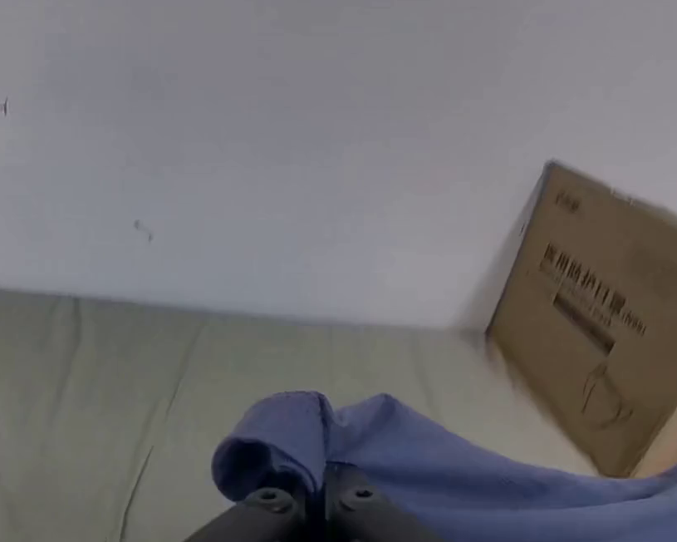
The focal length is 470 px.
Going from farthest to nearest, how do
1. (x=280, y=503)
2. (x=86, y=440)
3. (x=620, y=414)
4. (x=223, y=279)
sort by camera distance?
(x=223, y=279) > (x=620, y=414) > (x=86, y=440) > (x=280, y=503)

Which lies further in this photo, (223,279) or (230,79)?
(223,279)

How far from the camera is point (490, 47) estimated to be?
950 millimetres

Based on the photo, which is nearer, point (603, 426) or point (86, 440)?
point (86, 440)

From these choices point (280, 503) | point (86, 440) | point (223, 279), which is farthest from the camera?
point (223, 279)

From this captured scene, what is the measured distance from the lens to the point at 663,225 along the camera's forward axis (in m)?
0.791

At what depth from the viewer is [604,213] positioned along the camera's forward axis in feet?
3.107

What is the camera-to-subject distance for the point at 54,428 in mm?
599

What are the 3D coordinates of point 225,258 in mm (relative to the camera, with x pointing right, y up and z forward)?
(-245, 26, 1006)

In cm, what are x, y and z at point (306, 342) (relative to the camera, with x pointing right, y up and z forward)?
(-7.0, -15.5, 101.8)

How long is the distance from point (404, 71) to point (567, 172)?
482 mm

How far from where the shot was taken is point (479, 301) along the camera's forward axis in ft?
4.120

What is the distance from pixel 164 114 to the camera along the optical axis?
84.2 cm

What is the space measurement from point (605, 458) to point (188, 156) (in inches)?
41.35

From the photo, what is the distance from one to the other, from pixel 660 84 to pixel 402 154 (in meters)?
0.853

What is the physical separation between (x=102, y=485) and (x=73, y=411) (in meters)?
0.155

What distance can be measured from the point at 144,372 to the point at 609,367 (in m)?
0.919

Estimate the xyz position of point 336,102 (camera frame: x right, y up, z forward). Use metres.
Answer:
(-0.003, 0.343, 0.924)

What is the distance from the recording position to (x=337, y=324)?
1.127 metres

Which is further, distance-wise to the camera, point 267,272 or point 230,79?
point 267,272

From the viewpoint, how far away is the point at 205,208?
948 mm

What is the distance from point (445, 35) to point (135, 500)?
3.345ft

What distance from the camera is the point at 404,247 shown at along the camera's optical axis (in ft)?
3.668
